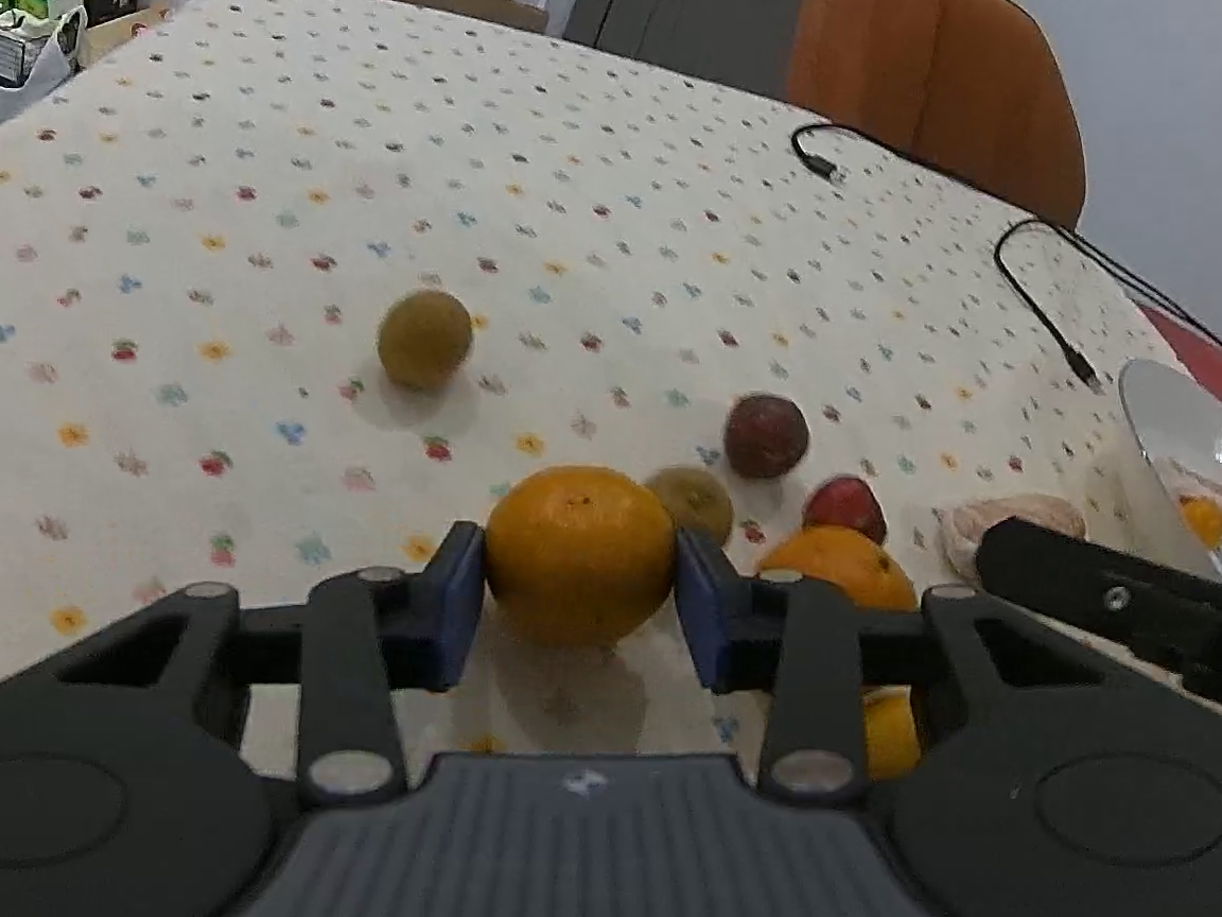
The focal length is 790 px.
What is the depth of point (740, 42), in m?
1.641
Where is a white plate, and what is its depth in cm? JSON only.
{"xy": [1196, 424], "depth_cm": 33.4}
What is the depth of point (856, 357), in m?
0.306
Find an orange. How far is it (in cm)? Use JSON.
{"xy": [577, 543], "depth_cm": 13.6}
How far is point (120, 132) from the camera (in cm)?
25.8
